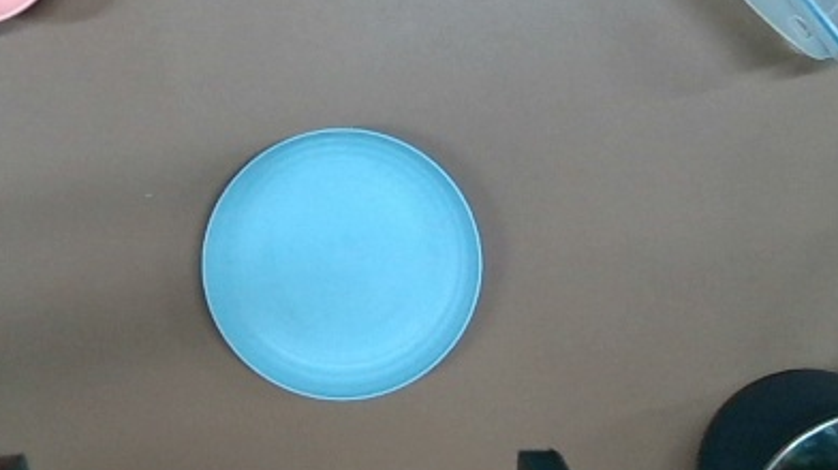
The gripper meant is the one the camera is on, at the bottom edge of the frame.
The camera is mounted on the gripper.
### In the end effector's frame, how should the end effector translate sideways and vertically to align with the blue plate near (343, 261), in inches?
right: 0.9 inches and down: 2.5 inches

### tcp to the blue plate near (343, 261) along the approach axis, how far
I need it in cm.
approximately 43.9 centimeters

